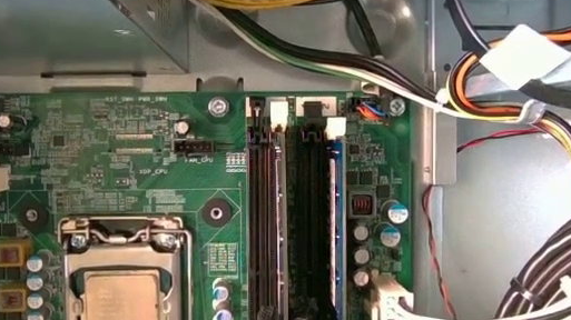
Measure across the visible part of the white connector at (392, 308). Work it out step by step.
Actual size ≈ 1.5 cm
Endpoints: (368, 308), (411, 308)
Apparent size = 411 − 368 = 43 px
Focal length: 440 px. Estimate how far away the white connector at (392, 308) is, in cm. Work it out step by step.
Distance from the camera = focal length × actual size ÷ apparent size = 440 × 1.5 ÷ 43 = 15.3 cm
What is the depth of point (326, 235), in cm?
16.7
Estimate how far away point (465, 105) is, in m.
0.162
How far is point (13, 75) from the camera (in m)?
0.183
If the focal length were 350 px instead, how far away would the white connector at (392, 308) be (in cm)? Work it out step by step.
Distance from the camera = focal length × actual size ÷ apparent size = 350 × 1.5 ÷ 43 = 12.2 cm
